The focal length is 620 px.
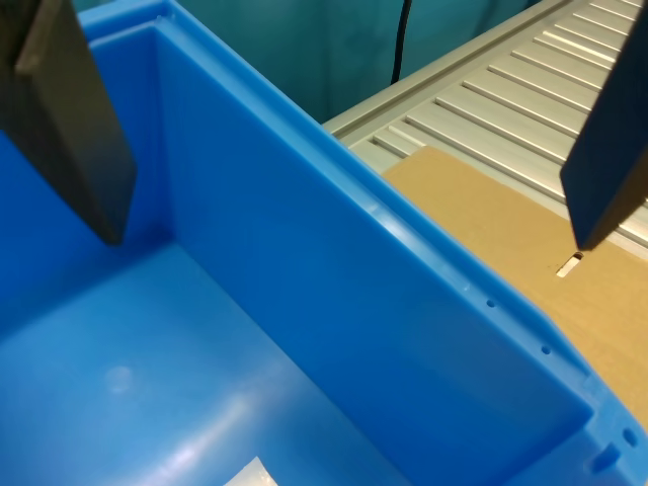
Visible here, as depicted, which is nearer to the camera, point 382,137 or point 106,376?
point 106,376

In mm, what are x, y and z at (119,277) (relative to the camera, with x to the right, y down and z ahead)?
(-103, 18, 313)

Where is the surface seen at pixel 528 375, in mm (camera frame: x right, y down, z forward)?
(60, 40, 187)

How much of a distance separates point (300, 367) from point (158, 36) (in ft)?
0.51

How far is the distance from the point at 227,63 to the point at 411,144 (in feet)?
0.85

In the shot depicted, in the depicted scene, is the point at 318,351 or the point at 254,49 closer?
the point at 318,351

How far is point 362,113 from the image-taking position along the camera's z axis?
0.49 m

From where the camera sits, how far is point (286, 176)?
22.8 centimetres

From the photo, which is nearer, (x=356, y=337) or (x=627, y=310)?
(x=356, y=337)

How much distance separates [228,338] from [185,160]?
0.285 ft

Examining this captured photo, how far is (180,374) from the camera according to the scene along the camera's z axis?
28.5cm

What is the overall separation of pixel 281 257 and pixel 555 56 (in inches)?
17.06

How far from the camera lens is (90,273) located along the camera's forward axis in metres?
0.31

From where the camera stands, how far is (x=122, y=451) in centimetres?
25.9

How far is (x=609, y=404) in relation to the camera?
179 millimetres

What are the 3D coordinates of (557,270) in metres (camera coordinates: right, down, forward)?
(0.139, 0.018, 0.379)

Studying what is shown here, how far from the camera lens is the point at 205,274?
1.062 ft

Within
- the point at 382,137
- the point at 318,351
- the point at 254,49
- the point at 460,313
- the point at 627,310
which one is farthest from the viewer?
the point at 254,49

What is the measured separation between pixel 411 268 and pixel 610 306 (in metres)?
0.21

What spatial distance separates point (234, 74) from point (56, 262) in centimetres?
13.1

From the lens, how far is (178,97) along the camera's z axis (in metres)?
0.26

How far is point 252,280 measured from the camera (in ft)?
0.95

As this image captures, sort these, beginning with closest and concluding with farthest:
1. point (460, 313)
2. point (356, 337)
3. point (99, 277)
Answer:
1. point (460, 313)
2. point (356, 337)
3. point (99, 277)
